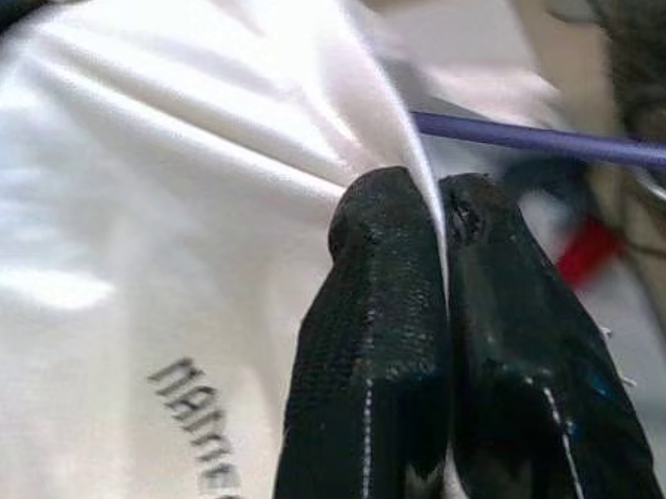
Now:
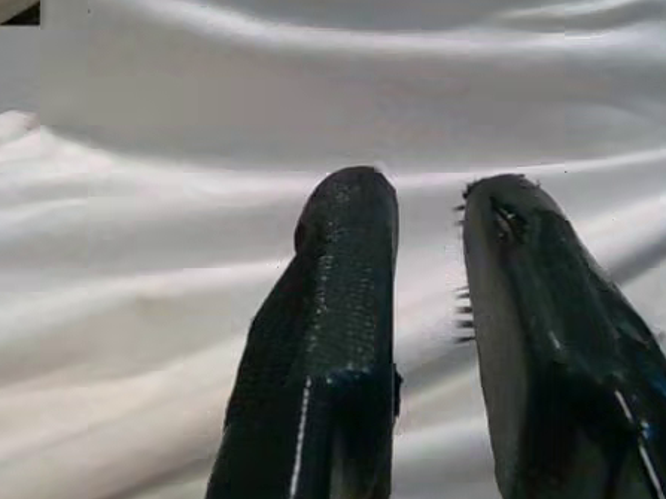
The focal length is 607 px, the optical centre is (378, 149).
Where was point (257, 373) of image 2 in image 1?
on the gripper
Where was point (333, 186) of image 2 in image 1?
on the gripper
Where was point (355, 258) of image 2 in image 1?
on the gripper
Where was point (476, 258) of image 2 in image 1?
on the gripper
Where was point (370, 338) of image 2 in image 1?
on the gripper
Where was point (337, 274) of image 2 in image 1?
on the gripper
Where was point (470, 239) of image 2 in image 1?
on the gripper
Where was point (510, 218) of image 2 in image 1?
on the gripper
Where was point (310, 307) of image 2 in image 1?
on the gripper
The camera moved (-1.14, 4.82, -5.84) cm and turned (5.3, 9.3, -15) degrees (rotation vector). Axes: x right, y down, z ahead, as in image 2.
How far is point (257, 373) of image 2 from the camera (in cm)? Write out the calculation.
In image 1: it moves with the camera, so can't triangulate
Depth by eye ≈ 5.9 cm
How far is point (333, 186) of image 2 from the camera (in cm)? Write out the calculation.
In image 1: it moves with the camera, so can't triangulate
Depth by eye ≈ 8.6 cm
